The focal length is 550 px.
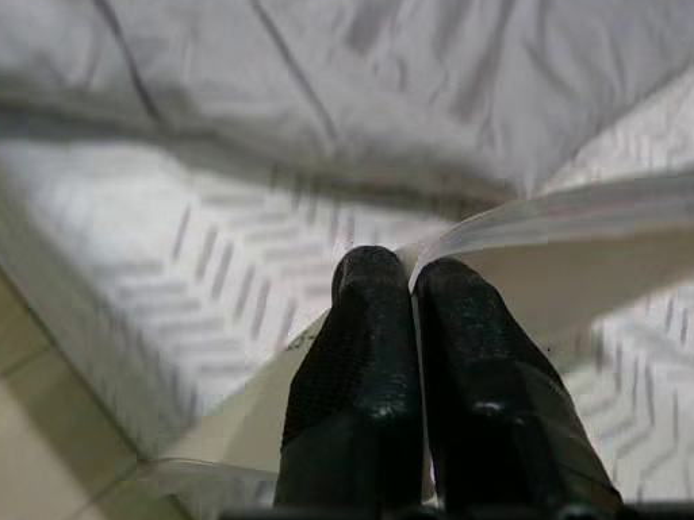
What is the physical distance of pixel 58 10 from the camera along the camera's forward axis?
1.003ft

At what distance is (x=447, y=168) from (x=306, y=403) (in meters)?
0.291

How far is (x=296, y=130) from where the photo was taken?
1.037ft

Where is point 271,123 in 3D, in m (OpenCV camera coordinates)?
(-0.043, -0.078, 0.313)

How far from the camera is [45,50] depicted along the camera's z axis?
0.967 feet

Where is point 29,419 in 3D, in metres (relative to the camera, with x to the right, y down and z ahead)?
(-0.381, 0.191, 0.683)

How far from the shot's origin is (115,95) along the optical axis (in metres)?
0.307

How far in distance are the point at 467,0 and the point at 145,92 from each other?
0.297 m

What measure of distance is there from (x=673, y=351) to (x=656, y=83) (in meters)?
0.287

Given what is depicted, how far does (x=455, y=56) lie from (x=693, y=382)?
0.950 ft

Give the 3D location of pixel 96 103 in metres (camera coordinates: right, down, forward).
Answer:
(-0.140, -0.088, 0.309)

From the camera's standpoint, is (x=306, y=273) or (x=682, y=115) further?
(x=682, y=115)

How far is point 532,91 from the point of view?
0.429m

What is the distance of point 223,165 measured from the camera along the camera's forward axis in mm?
340

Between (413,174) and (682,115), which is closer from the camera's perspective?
(413,174)

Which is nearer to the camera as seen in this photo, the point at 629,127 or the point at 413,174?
the point at 413,174

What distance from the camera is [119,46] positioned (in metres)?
0.305

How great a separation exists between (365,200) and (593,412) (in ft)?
0.638

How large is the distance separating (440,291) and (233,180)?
11.17 inches

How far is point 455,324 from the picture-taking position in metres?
0.072

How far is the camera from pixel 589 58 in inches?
18.88
